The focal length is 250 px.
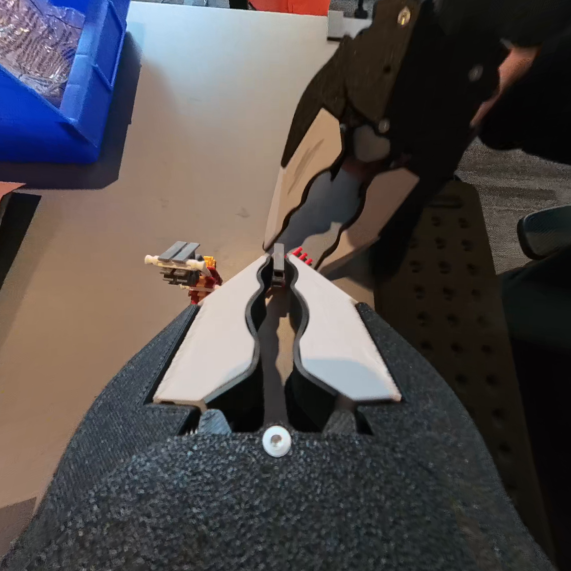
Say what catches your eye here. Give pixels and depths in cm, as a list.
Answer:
- black perforated board [440,291]: 19.5 cm
- pale tabletop [191,153]: 23.9 cm
- blue plastic bin [47,121]: 17.9 cm
- flat grey plastic strip [278,266]: 13.5 cm

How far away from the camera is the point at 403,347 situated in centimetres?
7.8

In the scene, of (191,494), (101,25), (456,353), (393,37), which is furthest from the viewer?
(101,25)

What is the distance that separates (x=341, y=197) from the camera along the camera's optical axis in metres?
0.236

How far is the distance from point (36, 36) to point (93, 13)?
2.20 inches

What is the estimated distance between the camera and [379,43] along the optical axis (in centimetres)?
12.4

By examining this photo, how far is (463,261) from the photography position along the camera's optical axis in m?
0.204

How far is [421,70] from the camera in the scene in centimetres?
12.5

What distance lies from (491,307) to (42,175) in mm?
404

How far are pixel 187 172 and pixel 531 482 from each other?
1.161ft

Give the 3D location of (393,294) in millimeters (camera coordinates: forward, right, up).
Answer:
(194, 84, -7)

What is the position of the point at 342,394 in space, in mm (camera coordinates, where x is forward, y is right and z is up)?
(65, 15, -28)

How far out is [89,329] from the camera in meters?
0.193

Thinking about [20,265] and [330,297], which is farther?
[20,265]

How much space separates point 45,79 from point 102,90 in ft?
0.122

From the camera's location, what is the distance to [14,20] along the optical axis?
0.670 ft

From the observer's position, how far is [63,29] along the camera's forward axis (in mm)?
223

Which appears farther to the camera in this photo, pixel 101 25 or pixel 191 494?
pixel 101 25
